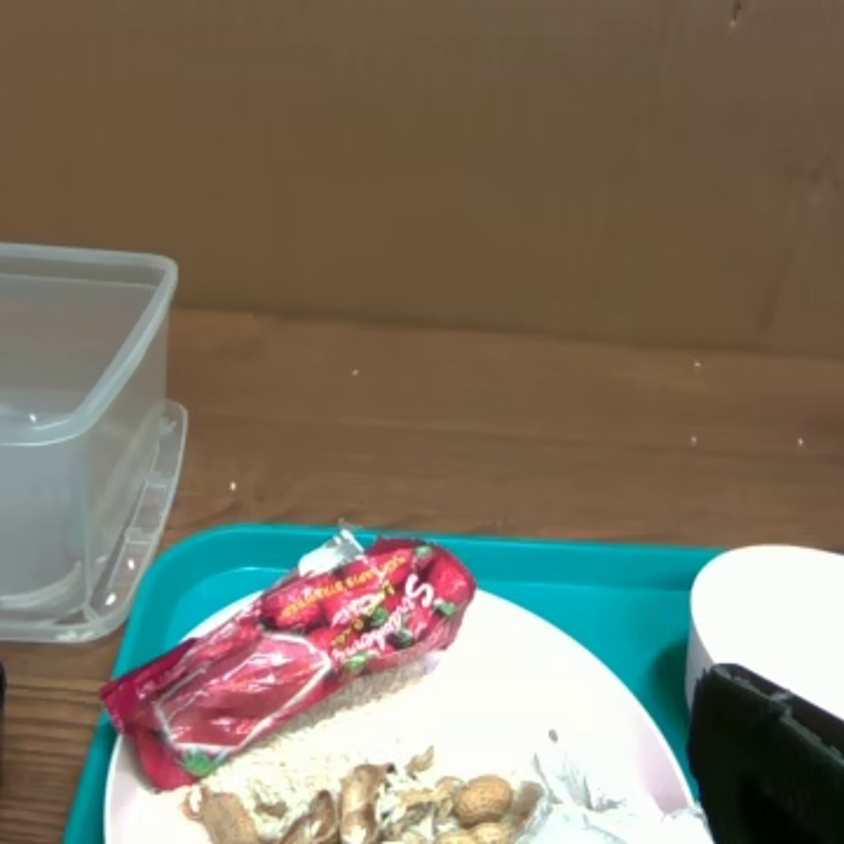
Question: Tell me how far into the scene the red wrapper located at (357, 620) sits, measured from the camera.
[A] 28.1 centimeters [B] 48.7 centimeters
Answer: A

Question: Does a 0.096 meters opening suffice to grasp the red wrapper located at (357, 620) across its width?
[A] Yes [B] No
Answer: A

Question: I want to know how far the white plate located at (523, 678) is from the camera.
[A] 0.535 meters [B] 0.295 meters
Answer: B

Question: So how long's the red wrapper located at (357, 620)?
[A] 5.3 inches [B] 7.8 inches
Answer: A

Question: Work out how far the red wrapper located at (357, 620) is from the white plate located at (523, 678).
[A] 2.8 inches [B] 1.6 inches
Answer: A

